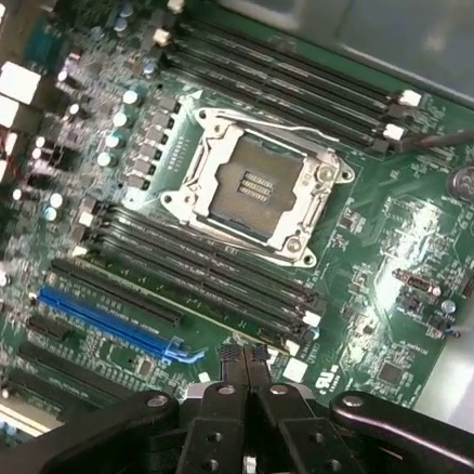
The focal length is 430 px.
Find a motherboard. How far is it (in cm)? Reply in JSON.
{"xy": [222, 192], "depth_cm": 26.2}
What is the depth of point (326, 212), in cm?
25.9
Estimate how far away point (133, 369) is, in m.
0.278
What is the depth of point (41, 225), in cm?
27.9
